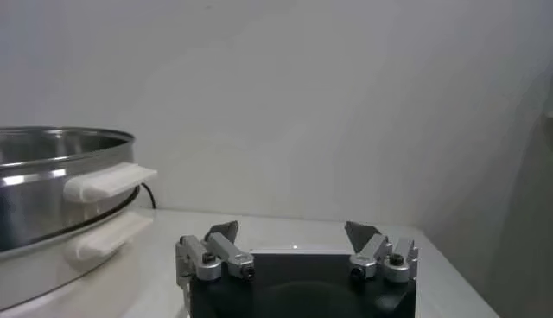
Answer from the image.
The estimated depth of the spot at (x=241, y=274) from the camera is 0.146 m.
The camera sees the spot at (x=442, y=27) at a depth of 0.591 m.
The spot at (x=68, y=138) and the spot at (x=174, y=95) are 0.259 m apart.
The spot at (x=174, y=95) has a depth from the camera of 0.664 m.
Relative to the camera, the spot at (x=77, y=63) sits at a depth of 0.664 m.
Of the spot at (x=369, y=206) and the spot at (x=93, y=274), the one with the larger depth is the spot at (x=369, y=206).
